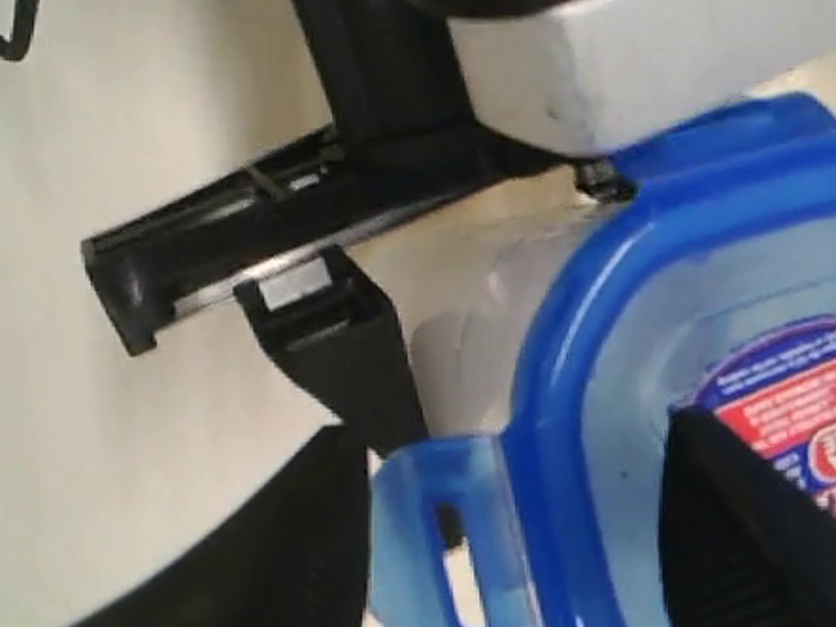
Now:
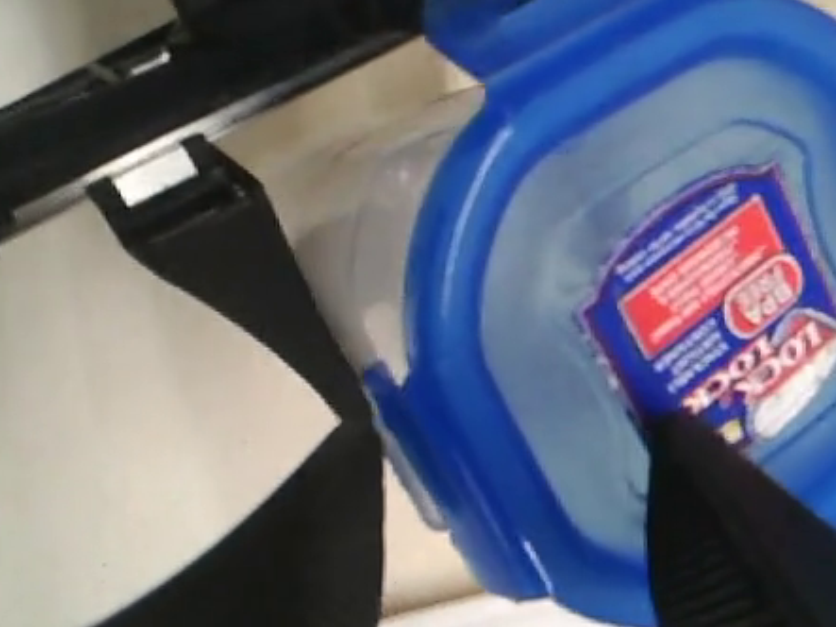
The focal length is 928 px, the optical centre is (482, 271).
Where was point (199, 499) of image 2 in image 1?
hidden
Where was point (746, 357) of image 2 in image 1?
[824, 498]
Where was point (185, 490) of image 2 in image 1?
hidden
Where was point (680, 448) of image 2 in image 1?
on the gripper
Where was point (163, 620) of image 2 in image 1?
on the gripper
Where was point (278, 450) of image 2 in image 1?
hidden
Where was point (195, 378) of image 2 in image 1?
hidden
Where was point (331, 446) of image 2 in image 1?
on the gripper
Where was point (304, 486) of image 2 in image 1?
on the gripper
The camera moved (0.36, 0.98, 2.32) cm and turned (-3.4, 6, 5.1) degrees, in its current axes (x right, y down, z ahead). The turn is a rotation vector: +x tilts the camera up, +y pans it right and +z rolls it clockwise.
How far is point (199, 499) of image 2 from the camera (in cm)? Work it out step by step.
Same point in image 1: hidden, so can't triangulate
Depth: about 25.8 cm
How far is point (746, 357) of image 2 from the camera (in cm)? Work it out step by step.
Same point in image 1: (824, 498)
Lens distortion: small
With the camera's turn undone = (824, 498) rotated by (3.4, -6, -5.1) degrees = (730, 408)
Shift in y = 408 - 357 = 51 px
Pixels from centre = 408 - 271 = 137 px
Depth = (focal length * move down - pixels from centre * move ahead) / shift = (928 * 0.98 - 137 * 2.32) / 51 = (909.44 - 317.84) / 51 = 591.6 / 51 = 11.6 cm
